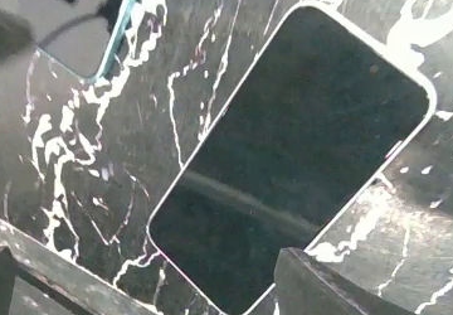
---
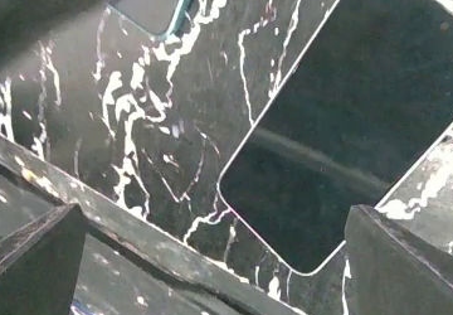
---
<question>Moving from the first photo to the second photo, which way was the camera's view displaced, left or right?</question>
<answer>left</answer>
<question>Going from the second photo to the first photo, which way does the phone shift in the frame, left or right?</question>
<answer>left</answer>
